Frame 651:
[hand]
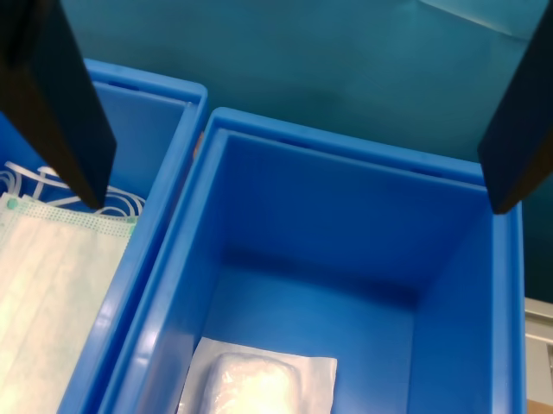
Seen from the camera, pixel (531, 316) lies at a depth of 364 millimetres.
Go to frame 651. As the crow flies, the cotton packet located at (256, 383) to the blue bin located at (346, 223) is 102 millimetres.
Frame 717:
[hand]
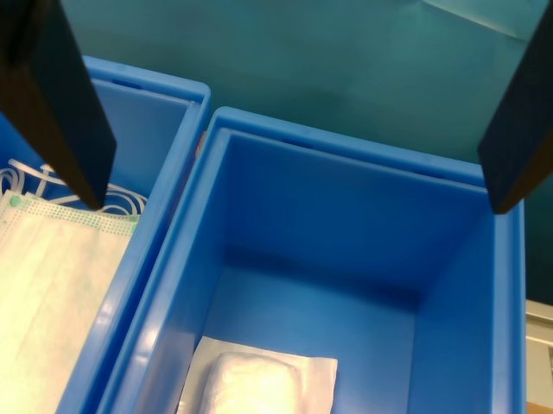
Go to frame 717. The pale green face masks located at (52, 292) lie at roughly 321 millimetres from the camera.
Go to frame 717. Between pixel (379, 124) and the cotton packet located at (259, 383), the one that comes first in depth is the cotton packet located at (259, 383).
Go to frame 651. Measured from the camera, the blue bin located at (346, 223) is 311 millimetres away.
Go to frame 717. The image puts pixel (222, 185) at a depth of 272 millimetres.
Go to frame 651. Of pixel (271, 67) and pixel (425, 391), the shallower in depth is pixel (425, 391).
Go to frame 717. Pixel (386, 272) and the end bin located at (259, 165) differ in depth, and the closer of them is the end bin located at (259, 165).
